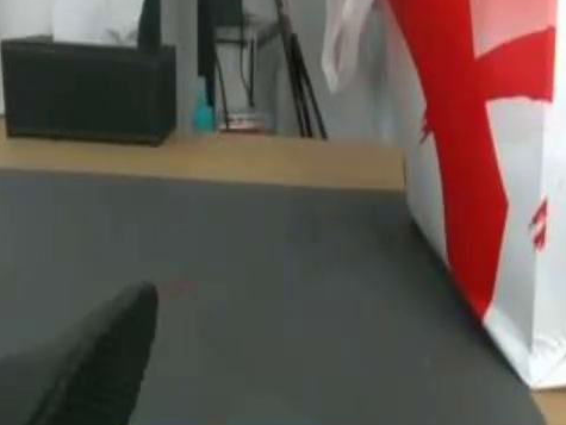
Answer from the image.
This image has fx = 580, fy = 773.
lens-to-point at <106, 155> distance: 76.0 cm.
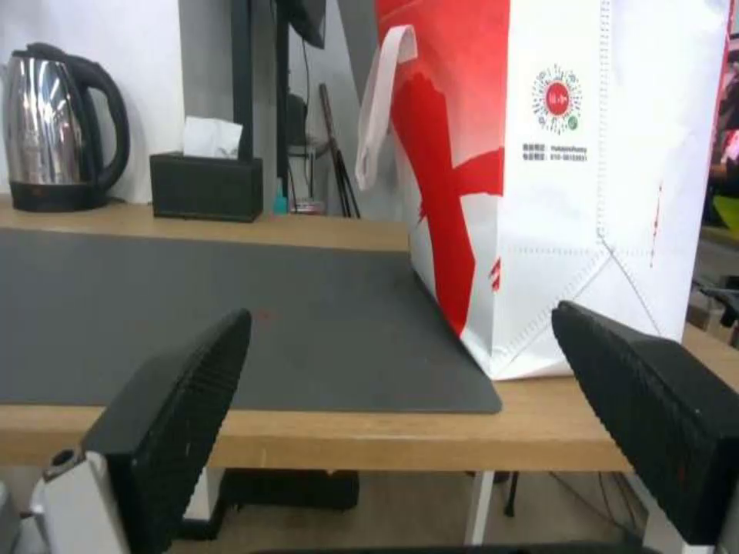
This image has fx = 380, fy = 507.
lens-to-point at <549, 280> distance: 32.5 cm.
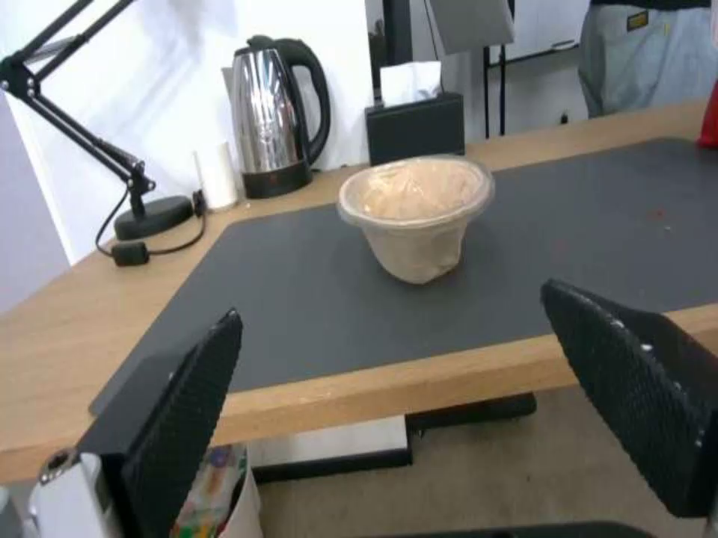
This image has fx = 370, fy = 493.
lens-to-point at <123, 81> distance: 80.7 cm.
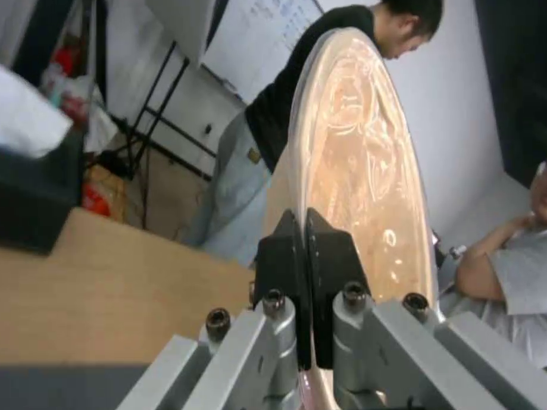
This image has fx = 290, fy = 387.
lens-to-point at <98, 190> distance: 167.5 cm.
